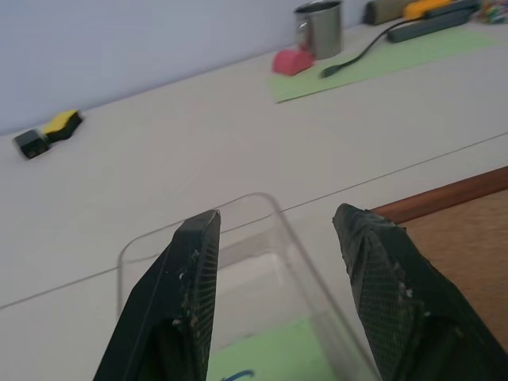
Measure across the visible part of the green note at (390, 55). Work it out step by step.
Real size ≈ 31.8 cm
Opposite edges: (271, 88), (476, 32)
Size in pixels = √((476 − 271)² + (88 − 32)²) = 213 px
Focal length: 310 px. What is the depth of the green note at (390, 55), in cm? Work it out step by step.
Depth = focal length × real size / size in pixels = 310 × 31.8 / 213 = 46.3 cm
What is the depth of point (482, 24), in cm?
47.3
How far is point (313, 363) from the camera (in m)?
0.164
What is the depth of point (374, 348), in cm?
7.8
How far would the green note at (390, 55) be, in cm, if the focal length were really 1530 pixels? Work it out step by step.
Depth = focal length × real size / size in pixels = 1530 × 31.8 / 213 = 228.4 cm
